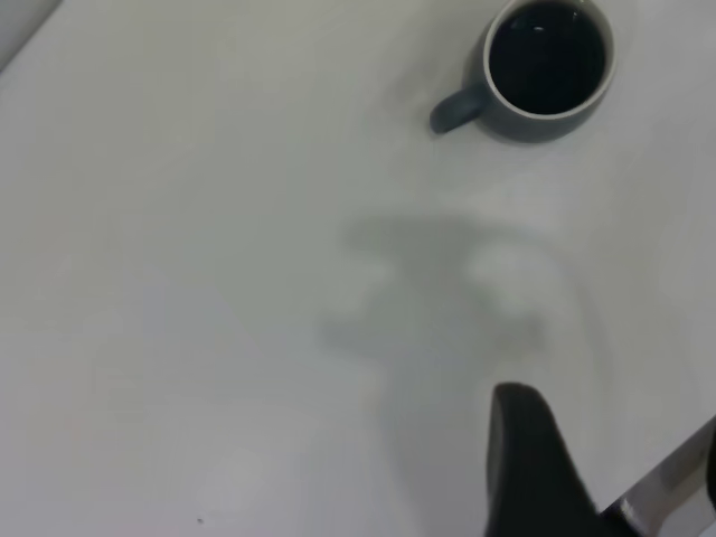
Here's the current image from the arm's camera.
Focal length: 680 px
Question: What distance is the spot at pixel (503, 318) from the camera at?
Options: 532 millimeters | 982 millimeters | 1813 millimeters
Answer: 532 millimeters

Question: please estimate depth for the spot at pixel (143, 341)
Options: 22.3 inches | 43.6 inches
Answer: 22.3 inches

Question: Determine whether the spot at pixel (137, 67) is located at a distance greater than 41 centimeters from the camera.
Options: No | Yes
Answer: Yes

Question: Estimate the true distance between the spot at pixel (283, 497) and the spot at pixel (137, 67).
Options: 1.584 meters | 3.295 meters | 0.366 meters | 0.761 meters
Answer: 0.366 meters

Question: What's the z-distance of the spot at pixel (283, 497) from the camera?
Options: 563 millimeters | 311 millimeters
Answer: 563 millimeters

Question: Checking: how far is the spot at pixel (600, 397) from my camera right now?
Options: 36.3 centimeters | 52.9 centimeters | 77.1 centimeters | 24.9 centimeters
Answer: 52.9 centimeters

